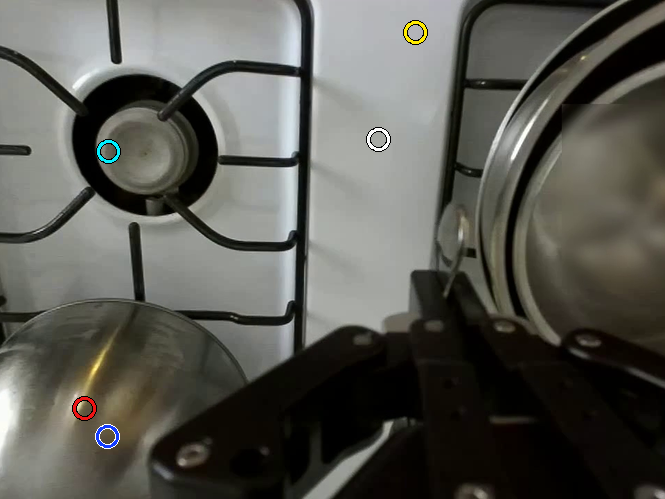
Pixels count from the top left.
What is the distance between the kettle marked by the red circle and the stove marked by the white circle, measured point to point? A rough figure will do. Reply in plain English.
They're about 25 cm apart.
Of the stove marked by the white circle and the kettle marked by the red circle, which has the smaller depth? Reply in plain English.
That would be the kettle.
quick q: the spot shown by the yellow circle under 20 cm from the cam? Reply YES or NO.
NO
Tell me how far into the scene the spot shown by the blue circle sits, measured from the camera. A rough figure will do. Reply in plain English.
About 29 cm from the camera.
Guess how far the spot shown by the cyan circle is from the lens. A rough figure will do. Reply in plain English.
The depth is 36 cm.
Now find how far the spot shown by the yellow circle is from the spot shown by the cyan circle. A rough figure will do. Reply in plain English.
Close to 22 cm.
